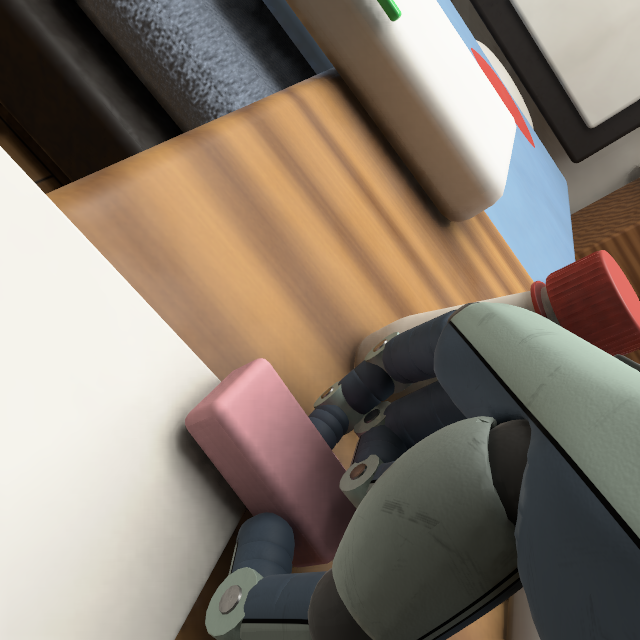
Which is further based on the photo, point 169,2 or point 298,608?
point 169,2

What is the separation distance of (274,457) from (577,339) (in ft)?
0.235

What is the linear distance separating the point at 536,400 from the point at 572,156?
287.5cm

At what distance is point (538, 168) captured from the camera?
1.623m

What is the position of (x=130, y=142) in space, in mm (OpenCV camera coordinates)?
(-342, -320, 952)

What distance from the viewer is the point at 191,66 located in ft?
2.975

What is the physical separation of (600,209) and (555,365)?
310.9 cm

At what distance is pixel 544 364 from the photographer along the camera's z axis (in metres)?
0.084

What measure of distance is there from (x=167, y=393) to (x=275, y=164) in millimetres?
126

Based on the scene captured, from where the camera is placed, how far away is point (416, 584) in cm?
7.7

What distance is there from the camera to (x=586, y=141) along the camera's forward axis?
2.509 metres

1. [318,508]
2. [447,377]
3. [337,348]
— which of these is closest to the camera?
[447,377]

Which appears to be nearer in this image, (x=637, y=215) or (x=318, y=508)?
(x=318, y=508)

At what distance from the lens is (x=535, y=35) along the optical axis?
2333 mm

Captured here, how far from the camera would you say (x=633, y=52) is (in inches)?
88.41

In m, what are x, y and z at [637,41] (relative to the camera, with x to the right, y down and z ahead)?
(1.338, -1.174, 2.222)

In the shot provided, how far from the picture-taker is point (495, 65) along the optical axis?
2.157 metres

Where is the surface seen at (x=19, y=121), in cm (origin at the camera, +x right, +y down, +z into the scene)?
(-57.3, -37.8, 100.5)

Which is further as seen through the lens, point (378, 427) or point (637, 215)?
point (637, 215)

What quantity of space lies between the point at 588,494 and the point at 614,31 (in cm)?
277.9

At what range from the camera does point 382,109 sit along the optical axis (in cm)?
31.1

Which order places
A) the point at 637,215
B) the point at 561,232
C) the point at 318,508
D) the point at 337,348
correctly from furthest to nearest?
the point at 637,215 → the point at 561,232 → the point at 337,348 → the point at 318,508

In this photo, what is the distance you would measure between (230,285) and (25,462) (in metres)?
0.084
